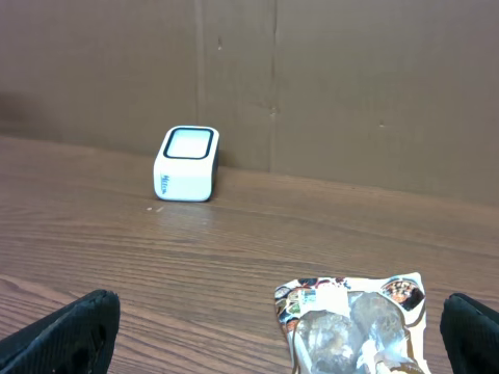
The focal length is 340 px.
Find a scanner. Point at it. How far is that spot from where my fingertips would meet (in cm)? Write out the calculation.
Where the fingertips would meet: pixel (281, 309), depth: about 9.5 cm
Scanner: pixel (186, 164), depth: about 51.3 cm
Ahead = object depth - fingertip depth = 51.3 - 9.5 = 41.8 cm
Right of the fingertips: about -14.5 cm
Down from the fingertips: about -6.7 cm
Straight-line distance = sqrt(ahead^2 + right^2 + down^2) = sqrt(41.8^2 + (-14.5)^2 + (-6.7)^2) = 44.7 cm
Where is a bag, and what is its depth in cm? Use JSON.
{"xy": [357, 322], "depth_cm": 29.1}
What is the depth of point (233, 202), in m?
0.536
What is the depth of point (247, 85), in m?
0.602
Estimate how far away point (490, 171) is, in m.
0.553
